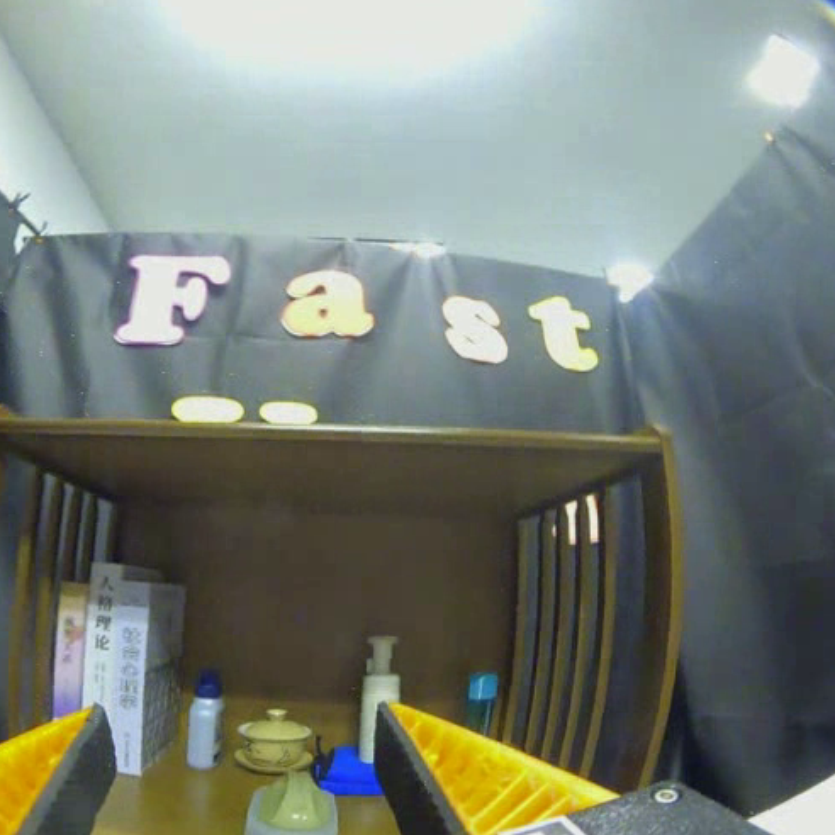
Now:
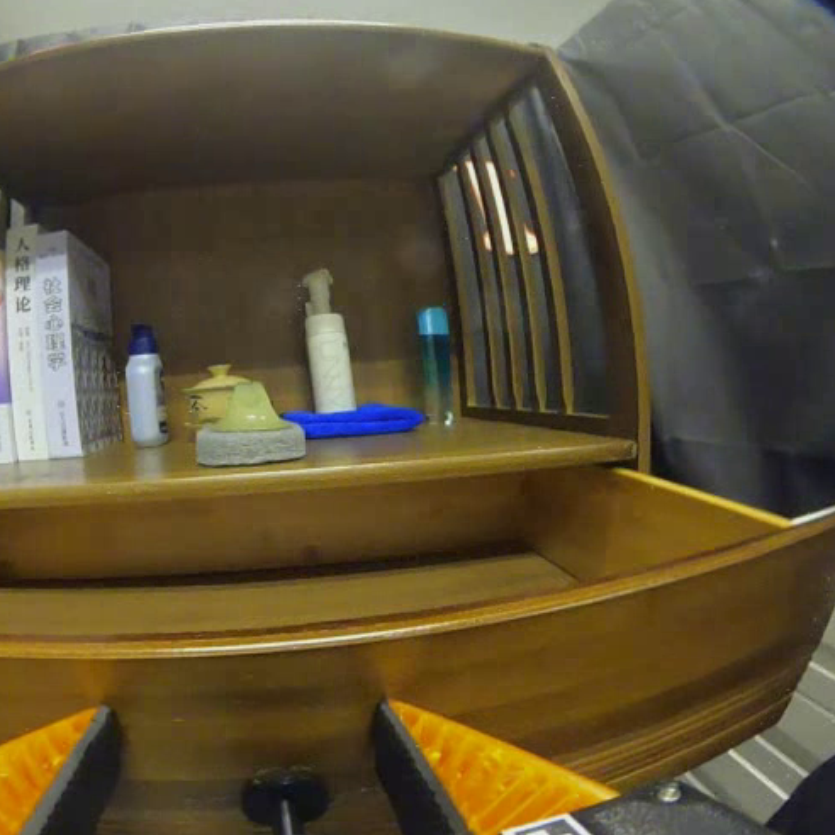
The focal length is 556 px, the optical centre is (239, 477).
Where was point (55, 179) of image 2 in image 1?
[145, 488]
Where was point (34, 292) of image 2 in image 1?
[114, 635]
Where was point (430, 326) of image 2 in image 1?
[480, 692]
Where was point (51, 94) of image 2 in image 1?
[150, 453]
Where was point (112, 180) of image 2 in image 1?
[203, 498]
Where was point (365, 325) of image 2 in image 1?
[422, 665]
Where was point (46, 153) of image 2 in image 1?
[141, 479]
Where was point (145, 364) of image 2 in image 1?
[208, 707]
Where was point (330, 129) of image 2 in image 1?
[422, 492]
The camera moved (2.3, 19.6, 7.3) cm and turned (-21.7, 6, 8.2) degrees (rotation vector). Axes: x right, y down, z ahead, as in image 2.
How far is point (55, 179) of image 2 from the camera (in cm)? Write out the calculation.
Match in image 1: (145, 488)
Lens distortion: too large to triangulate
Depth: about 53.1 cm
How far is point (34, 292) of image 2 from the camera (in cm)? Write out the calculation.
Match in image 1: (114, 635)
Lens distortion: too large to triangulate
Depth: about 48.0 cm
